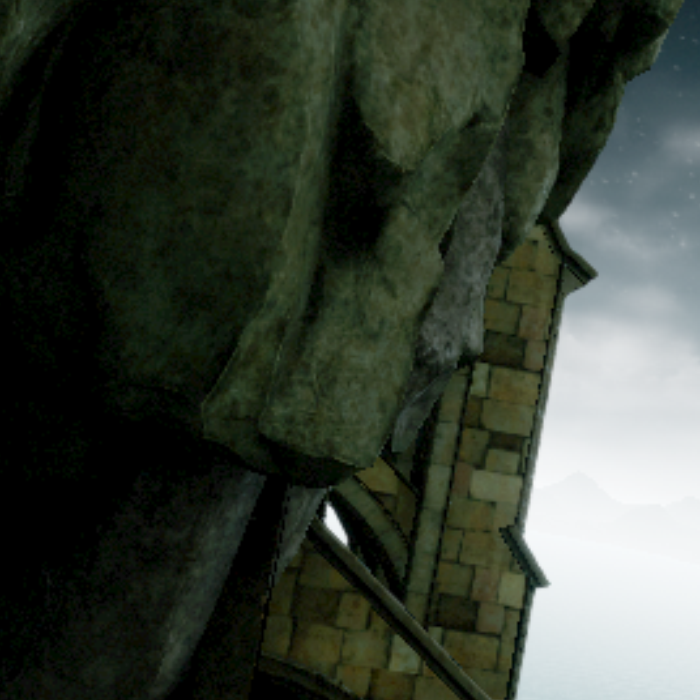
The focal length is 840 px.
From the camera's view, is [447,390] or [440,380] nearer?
[440,380]

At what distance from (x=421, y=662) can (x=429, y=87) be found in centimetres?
834

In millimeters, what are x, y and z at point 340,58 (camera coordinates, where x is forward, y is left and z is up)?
(6498, 82, 2128)

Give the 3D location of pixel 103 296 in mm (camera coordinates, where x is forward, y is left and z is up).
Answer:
(6145, 1819, 360)

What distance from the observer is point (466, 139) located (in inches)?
302

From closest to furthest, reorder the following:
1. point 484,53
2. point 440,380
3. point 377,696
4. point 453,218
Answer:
point 484,53 → point 453,218 → point 440,380 → point 377,696

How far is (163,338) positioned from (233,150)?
1.44 metres

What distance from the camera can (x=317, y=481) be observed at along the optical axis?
7538 millimetres

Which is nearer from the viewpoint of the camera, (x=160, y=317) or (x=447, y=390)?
(x=160, y=317)

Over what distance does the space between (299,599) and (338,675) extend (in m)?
1.26

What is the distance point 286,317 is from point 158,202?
1.24 m

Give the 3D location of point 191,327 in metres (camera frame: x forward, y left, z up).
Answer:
(6.21, 1.18, 0.13)

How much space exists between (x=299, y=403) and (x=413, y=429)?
3225 mm

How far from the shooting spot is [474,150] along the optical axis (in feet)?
25.5

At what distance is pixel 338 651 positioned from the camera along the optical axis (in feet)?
39.0

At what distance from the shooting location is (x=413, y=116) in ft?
22.9

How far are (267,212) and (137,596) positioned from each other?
11.3 ft

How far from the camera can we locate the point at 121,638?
6.98 meters

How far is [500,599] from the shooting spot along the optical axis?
16.4 m

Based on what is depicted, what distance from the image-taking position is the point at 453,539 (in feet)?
54.0

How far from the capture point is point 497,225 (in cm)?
992

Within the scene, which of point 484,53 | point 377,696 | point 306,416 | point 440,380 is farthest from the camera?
point 377,696

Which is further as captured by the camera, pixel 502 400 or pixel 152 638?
pixel 502 400
